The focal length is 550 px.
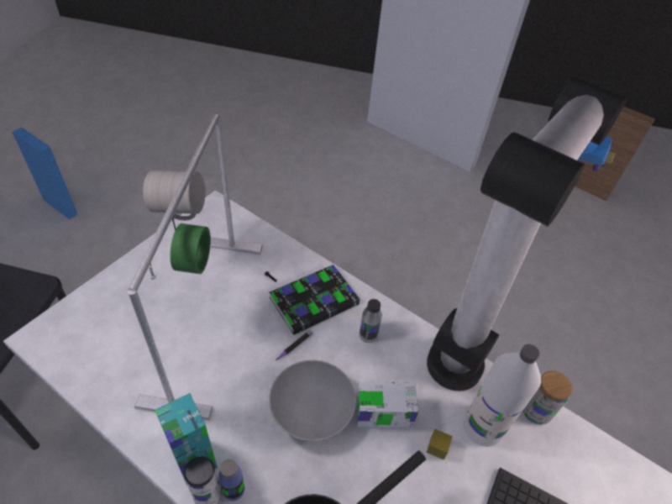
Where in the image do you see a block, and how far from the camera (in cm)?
(439, 444), 110.8 cm

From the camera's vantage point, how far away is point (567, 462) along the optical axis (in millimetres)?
1140

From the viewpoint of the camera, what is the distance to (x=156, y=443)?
1113 mm

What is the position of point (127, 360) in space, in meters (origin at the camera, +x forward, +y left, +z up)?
(1.230, 0.468, -0.244)

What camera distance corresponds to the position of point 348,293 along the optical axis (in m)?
1.365

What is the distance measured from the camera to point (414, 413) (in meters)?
1.116

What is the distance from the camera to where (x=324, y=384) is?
1.208 m

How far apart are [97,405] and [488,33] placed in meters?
2.249

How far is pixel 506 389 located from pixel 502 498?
9.86 inches

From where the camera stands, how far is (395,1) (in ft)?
8.897

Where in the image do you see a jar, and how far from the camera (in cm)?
(548, 397), 110.9 cm

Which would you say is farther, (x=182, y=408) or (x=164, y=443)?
(x=164, y=443)

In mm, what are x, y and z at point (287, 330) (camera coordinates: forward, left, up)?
(1309, 115, -188)

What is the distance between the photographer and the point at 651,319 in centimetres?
245.7

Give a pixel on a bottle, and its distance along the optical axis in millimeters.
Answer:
[370,322], 1234 millimeters

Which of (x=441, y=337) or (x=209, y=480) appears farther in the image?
(x=441, y=337)

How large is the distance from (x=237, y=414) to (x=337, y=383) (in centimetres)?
22.3

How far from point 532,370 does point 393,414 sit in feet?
0.994

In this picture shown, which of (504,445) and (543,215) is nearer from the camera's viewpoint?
(543,215)

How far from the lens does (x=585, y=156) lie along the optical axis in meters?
1.215
